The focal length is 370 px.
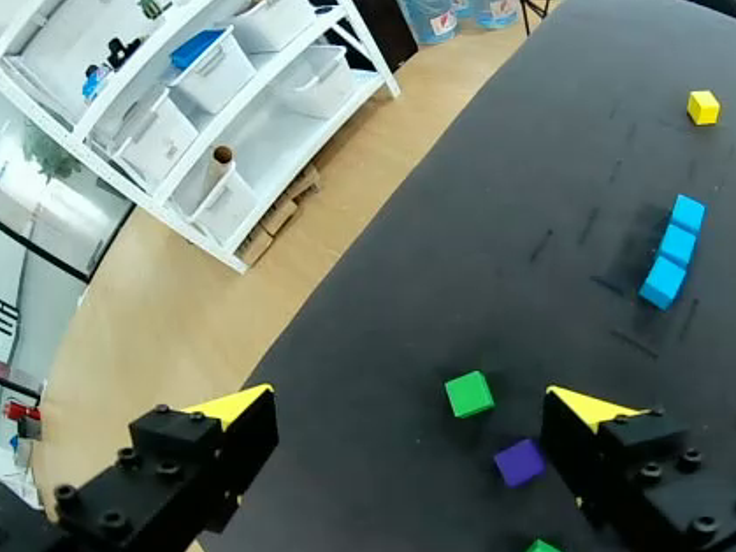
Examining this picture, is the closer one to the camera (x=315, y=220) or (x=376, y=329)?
(x=376, y=329)

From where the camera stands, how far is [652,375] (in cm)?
23.4

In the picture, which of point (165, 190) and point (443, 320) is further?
point (165, 190)

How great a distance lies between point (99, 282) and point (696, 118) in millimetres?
3480

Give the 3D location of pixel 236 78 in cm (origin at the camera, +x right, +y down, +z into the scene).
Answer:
(-51.2, -72.3, 117.8)

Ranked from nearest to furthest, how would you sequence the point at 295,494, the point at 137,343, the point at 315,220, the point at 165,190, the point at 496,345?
the point at 496,345 → the point at 295,494 → the point at 165,190 → the point at 315,220 → the point at 137,343

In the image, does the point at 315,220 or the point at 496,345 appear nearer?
the point at 496,345

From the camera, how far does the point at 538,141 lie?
37.5 centimetres

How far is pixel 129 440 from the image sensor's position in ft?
5.323

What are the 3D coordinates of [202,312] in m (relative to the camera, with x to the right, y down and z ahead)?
(-0.812, 0.181, 1.683)

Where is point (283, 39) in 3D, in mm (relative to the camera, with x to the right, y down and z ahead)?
(-364, -933, 1236)

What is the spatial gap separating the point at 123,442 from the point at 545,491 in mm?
2251

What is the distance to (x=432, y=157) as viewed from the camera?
0.433m

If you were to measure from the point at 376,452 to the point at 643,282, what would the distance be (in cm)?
29.3

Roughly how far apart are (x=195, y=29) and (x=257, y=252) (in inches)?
42.87

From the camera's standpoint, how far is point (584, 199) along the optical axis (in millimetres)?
324

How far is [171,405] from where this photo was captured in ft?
5.110

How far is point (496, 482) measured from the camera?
0.262 metres

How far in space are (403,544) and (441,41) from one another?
2.187m

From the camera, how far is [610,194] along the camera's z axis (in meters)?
0.312

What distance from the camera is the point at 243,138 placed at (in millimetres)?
1826

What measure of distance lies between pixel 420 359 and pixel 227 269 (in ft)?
5.139

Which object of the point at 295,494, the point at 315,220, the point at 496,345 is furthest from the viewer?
the point at 315,220
